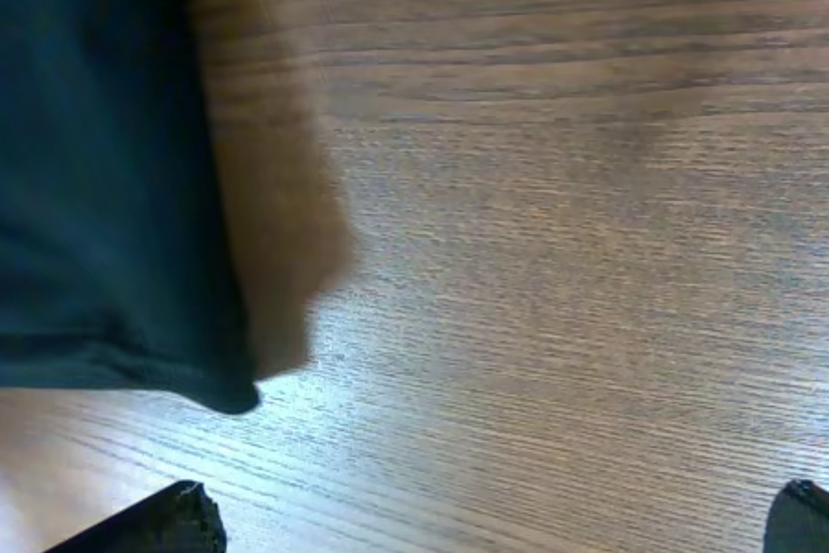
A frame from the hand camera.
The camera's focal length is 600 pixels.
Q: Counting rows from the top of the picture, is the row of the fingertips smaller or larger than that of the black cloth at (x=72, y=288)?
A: larger
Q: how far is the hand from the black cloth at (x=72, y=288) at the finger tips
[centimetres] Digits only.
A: 22.7
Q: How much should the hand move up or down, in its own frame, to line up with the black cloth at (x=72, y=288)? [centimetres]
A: down 2.7
